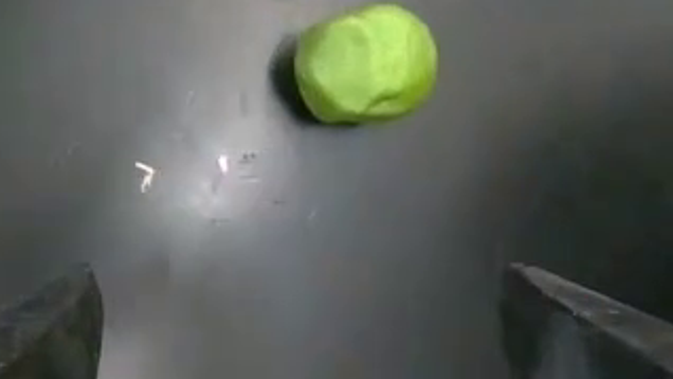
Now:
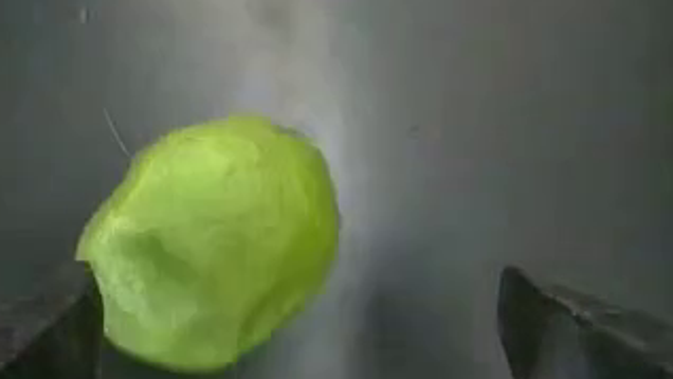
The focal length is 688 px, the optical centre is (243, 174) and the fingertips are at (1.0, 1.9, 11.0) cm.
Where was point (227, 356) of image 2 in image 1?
[357, 110]
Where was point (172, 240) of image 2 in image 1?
[369, 45]
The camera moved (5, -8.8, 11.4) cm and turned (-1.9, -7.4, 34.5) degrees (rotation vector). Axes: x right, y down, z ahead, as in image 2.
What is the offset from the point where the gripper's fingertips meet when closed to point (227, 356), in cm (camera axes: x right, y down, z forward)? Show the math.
In image 1: (357, 110)
Lens distortion: small
Corrected for the turn = (357, 110) rotated by (1.9, 7.4, -34.5) degrees = (381, 5)
Parallax in y = 5 − 356 = -351 px
Pixels from centre = 5 − 174 = -169 px
Depth = (focal length × move down − pixels from centre × move ahead) ÷ parallax = (688 × (-8.8) − (-169) × 11.4) ÷ (-351) = (-6054.4 − (-1926.6)) ÷ (-351) = -4127.8 ÷ (-351) = 11.8 cm
Right of the camera = (x − centre x) × depth ÷ focal length = (227 − 243) × 11.8 ÷ 688 = -0.3 cm
Down from the camera = (y − centre y) × depth ÷ focal length = (356 − 174) × 11.8 ÷ 688 = 3.1 cm
From the fingertips = (right, down, depth) − fingertips = (-0.3, 3.1, 11.8) − (1.0, 1.9, 11.0) = (-1.3, 1.2, 0.8) cm
If I closed now, would that point be between the fingertips? maybe
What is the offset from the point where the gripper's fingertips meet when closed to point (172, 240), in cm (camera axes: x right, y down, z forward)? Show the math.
In image 1: (369, 45)
Lens distortion: small
Corrected for the turn = (369, 45) rotated by (1.9, 7.4, -34.5) degrees = (353, -58)
Parallax in y = -58 − 240 = -298 px
Pixels from centre = -58 − 174 = -232 px
Depth = (focal length × move down − pixels from centre × move ahead) ÷ parallax = (688 × (-8.8) − (-232) × 11.4) ÷ (-298) = (-6054.4 − (-2644.8)) ÷ (-298) = -3409.6 ÷ (-298) = 11.4 cm
Right of the camera = (x − centre x) × depth ÷ focal length = (172 − 243) × 11.4 ÷ 688 = -1.2 cm
Down from the camera = (y − centre y) × depth ÷ focal length = (240 − 174) × 11.4 ÷ 688 = 1.1 cm
From the fingertips = (right, down, depth) − fingertips = (-1.2, 1.1, 11.4) − (1.0, 1.9, 11.0) = (-2.2, -0.8, 0.4) cm
If I closed now, would that point be between the fingertips? maybe
